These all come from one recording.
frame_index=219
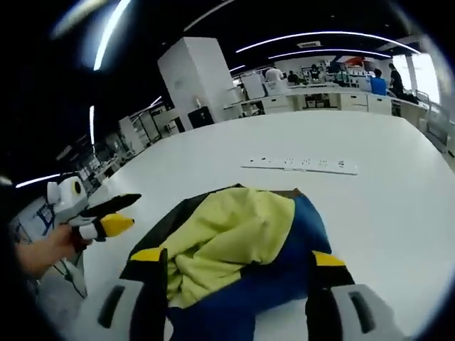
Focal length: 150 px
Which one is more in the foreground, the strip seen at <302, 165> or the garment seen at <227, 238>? garment
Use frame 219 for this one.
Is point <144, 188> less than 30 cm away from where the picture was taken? no
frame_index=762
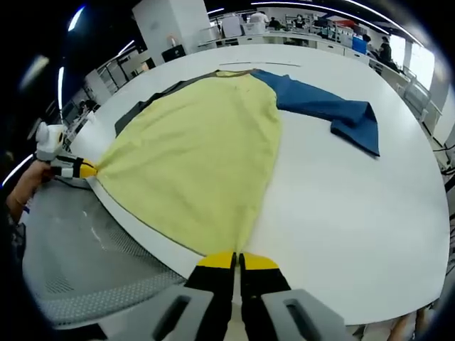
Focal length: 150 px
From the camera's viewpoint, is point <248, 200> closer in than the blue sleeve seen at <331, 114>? yes
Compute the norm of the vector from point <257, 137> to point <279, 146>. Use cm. 3.3
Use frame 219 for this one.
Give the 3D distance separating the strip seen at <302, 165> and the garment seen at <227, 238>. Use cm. 25.4
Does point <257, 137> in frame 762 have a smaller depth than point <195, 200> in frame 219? yes
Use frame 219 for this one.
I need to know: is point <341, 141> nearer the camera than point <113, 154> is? yes
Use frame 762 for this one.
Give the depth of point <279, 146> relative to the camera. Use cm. 17.7
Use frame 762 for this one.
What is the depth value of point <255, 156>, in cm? 17.4
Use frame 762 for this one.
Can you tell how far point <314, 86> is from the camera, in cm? 25.5
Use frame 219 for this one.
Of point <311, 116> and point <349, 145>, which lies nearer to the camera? point <349, 145>
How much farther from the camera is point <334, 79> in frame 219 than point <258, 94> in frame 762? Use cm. 306.9
